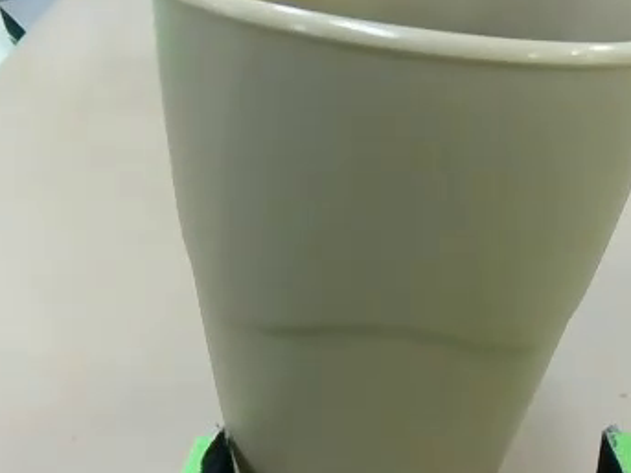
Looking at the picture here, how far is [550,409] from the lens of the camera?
8.53 inches

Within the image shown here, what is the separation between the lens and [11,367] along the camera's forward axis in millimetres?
258

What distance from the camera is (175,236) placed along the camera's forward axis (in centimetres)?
31.1

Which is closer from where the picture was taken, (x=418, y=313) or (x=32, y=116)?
(x=418, y=313)

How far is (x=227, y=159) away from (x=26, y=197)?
1.023ft

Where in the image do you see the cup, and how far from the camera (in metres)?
(411, 251), 0.077 metres

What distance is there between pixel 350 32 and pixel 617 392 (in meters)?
0.201

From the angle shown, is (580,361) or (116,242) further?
(116,242)

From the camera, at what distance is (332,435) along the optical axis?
105 millimetres

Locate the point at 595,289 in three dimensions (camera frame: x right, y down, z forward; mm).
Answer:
(115, 22, 258)

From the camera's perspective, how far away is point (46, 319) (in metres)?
0.277

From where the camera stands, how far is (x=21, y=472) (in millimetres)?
218

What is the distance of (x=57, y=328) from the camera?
272 millimetres

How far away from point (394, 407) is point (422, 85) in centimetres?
5.3

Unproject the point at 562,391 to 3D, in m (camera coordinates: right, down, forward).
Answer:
(0.087, 0.055, 0.222)

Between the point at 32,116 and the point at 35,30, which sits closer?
the point at 32,116

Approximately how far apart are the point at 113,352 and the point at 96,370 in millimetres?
10

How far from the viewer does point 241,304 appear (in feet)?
0.310
